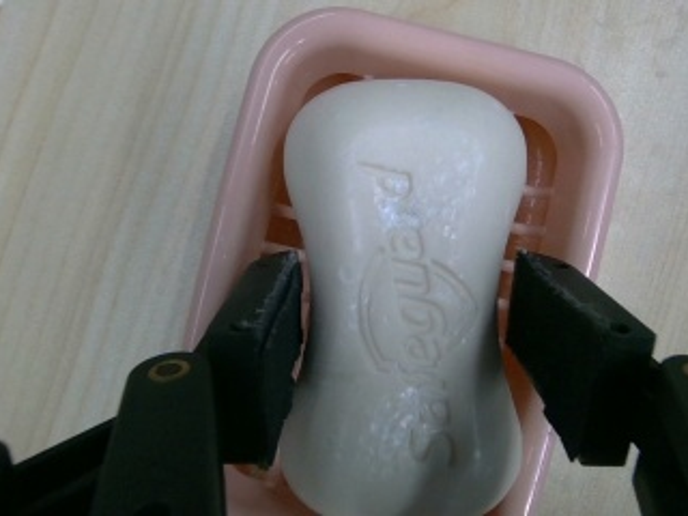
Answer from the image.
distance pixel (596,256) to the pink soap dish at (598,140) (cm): 2.5
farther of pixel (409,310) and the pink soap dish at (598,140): pink soap dish at (598,140)
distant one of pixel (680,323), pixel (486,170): pixel (680,323)
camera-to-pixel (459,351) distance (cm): 7.6
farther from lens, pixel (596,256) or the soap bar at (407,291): pixel (596,256)
